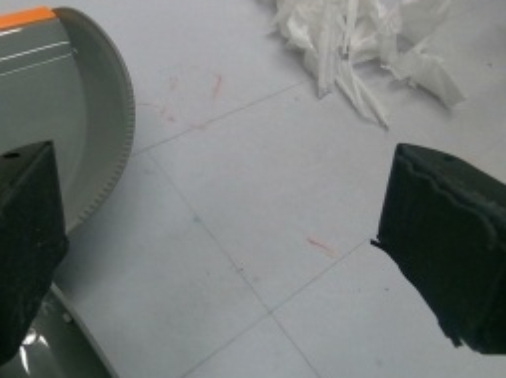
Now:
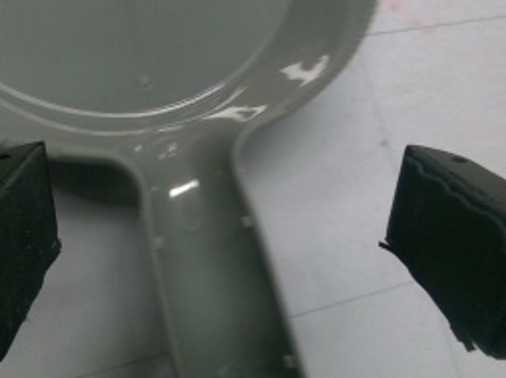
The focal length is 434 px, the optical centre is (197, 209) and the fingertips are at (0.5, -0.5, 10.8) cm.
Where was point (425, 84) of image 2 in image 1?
[213, 165]
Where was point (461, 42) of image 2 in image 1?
[230, 128]
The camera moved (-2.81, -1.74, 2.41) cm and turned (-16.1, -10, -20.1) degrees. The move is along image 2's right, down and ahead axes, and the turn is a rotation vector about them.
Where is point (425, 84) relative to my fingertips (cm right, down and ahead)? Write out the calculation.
In image 1: (213, 165)
Lens distortion: small
Corrected for the turn = (213, 165) rotated by (16.1, 10, 20.1) degrees = (331, 57)
Shift in x = 331 − 425 = -94 px
Pixels from centre = 331 − 197 = 134 px
Depth = (focal length × move right − pixels from centre × move ahead) ÷ shift = (434 × (-2.81) − 134 × 2.41) ÷ (-94) = (-1219.54 − 322.94) ÷ (-94) = -1542.48 ÷ (-94) = 16.4 cm
Right of the camera = (x − centre x) × depth ÷ focal length = (425 − 197) × 16.4 ÷ 434 = 8.6 cm
Down from the camera = (y − centre y) × depth ÷ focal length = (84 − 209) × 16.4 ÷ 434 = -4.7 cm
From the fingertips = (right, down, depth) − fingertips = (8.6, -4.7, 16.4) − (0.5, -0.5, 10.8) = (8.1, -4.2, 5.6) cm
Would the fingertips close on that exact spot? no
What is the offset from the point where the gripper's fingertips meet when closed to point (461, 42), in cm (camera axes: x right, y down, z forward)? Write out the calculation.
In image 1: (230, 128)
Lens distortion: small
Corrected for the turn = (230, 128) rotated by (16.1, 10, 20.1) degrees = (367, 21)
Shift in x = 367 − 461 = -94 px
Pixels from centre = 367 − 197 = 170 px
Depth = (focal length × move right − pixels from centre × move ahead) ÷ shift = (434 × (-2.81) − 170 × 2.41) ÷ (-94) = (-1219.54 − 409.7) ÷ (-94) = -1629.24 ÷ (-94) = 17.3 cm
Right of the camera = (x − centre x) × depth ÷ focal length = (461 − 197) × 17.3 ÷ 434 = 10.5 cm
Down from the camera = (y − centre y) × depth ÷ focal length = (42 − 209) × 17.3 ÷ 434 = -6.7 cm
From the fingertips = (right, down, depth) − fingertips = (10.5, -6.7, 17.3) − (0.5, -0.5, 10.8) = (10.0, -6.2, 6.5) cm
Would the fingertips close on that exact spot? no
